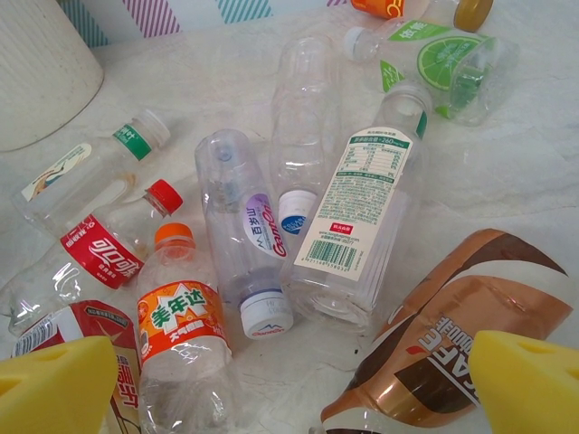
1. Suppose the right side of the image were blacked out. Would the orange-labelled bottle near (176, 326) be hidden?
no
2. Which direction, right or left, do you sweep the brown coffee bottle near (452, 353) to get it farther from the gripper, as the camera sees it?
right
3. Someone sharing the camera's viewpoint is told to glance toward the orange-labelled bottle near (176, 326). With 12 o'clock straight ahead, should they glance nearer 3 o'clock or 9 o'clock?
9 o'clock
